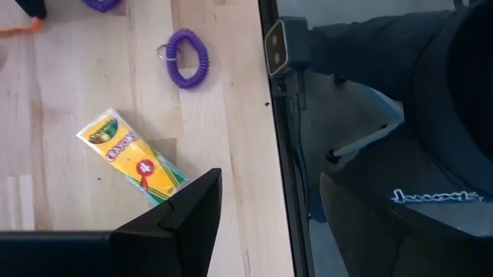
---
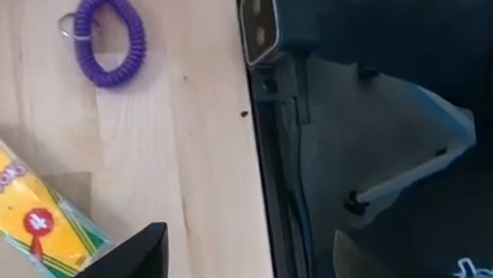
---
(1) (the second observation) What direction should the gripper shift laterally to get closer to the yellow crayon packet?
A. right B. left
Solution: B
